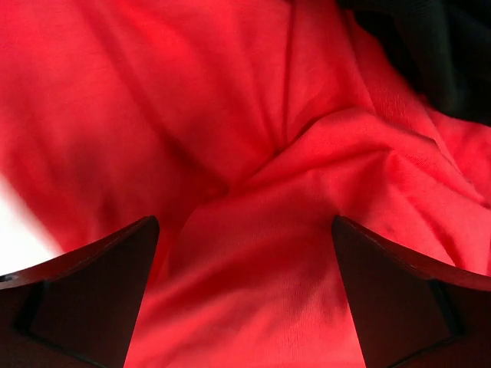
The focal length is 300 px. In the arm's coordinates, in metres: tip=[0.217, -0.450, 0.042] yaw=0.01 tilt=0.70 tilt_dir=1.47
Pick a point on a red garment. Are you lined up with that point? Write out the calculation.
Red garment: at (241, 120)
Where the gripper would land if lowered vertically: (243, 223)
Gap right in the image ≈ -0.001 m
Gap up in the image ≈ 0.050 m
Image right, in the arm's axes = (cos(yaw), sin(yaw)) = (cos(0.01), sin(0.01)) = (1.000, 0.010)
Image up, in the arm's axes = (-sin(yaw), cos(yaw)) = (-0.010, 1.000)
Move = gap right × image right + gap up × image up = -0.001 × (1.000, 0.010) + 0.050 × (-0.010, 1.000) = (-0.002, 0.050) m
New position = tip + move = (0.217, -0.450) + (-0.002, 0.050) = (0.215, -0.400) m
Length of the move = √((-0.002)² + 0.050²) = 0.050 m
Lined up (within 0.02 m)? 0.050 ≥ 0.02, so no
